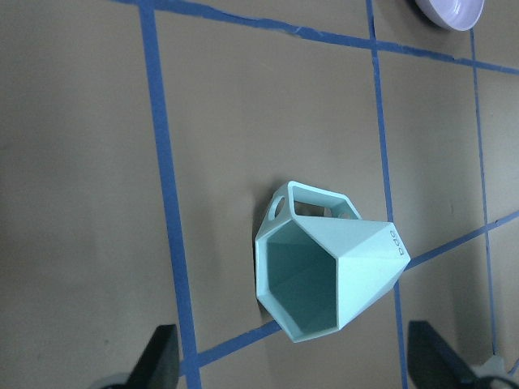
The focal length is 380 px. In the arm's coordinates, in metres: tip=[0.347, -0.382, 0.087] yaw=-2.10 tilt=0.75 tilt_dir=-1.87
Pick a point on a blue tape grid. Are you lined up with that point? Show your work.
Blue tape grid: at (193, 361)
Where the gripper would land if lowered straight down: (169, 293)
Error right in the image ~ 0.017 m
Error up in the image ~ -0.047 m
Image right, in the arm's axes = (cos(yaw), sin(yaw)) = (cos(-2.10), sin(-2.10)) = (-0.505, -0.863)
Image up, in the arm's axes = (-sin(yaw), cos(yaw)) = (0.863, -0.505)
Move = error right * image right + error up * image up = 0.017 * (-0.505, -0.863) + (-0.047) * (0.863, -0.505) = (-0.049, 0.009) m
Goal = tip + move = (0.347, -0.382) + (-0.049, 0.009) = (0.298, -0.373) m
Distance to move = sqrt((-0.049)**2 + 0.009**2) = 0.050 m
Lined up (within 0.02 m)? 0.050 >= 0.02, so no
